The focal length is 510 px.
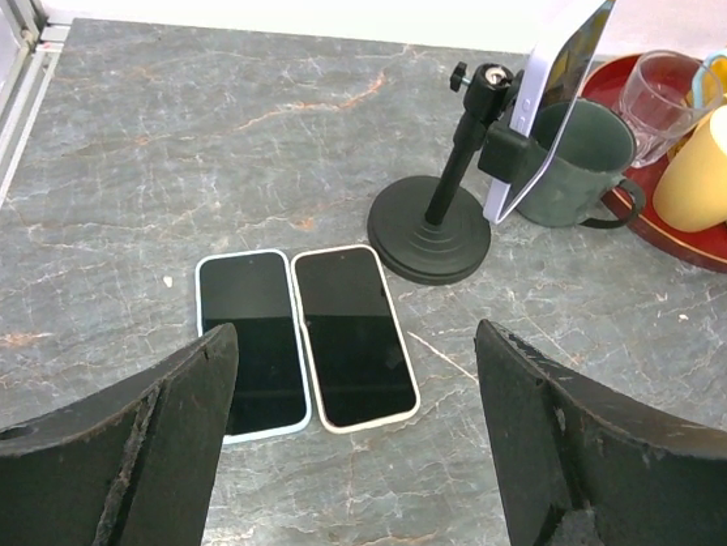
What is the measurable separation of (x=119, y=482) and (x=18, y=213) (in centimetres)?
44.5

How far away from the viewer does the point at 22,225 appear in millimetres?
427

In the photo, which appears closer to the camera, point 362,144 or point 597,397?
point 597,397

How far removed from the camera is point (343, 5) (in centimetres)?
59.5

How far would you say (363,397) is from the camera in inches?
14.85

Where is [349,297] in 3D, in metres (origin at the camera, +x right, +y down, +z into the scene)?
(-0.012, 0.020, 0.417)

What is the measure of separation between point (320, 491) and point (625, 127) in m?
0.392

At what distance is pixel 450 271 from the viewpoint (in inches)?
17.17

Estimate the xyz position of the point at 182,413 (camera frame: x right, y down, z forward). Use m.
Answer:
(-0.037, 0.028, 0.103)

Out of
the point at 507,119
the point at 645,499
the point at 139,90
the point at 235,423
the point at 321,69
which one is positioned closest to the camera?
the point at 645,499

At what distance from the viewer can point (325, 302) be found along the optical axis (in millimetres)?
412

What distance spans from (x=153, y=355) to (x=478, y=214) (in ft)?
0.985

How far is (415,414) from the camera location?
388mm

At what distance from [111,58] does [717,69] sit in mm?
625

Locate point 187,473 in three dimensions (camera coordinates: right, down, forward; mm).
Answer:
(-37, 42, 107)

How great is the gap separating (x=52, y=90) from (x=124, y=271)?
229 mm

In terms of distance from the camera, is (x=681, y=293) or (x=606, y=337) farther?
(x=681, y=293)

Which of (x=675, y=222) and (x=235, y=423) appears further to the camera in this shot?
(x=675, y=222)

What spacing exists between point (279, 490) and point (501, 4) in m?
0.576

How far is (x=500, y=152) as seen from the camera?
0.288 meters

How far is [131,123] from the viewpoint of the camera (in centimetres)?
49.4

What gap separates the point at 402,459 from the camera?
1.215 feet

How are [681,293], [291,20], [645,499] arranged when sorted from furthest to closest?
[291,20] → [681,293] → [645,499]
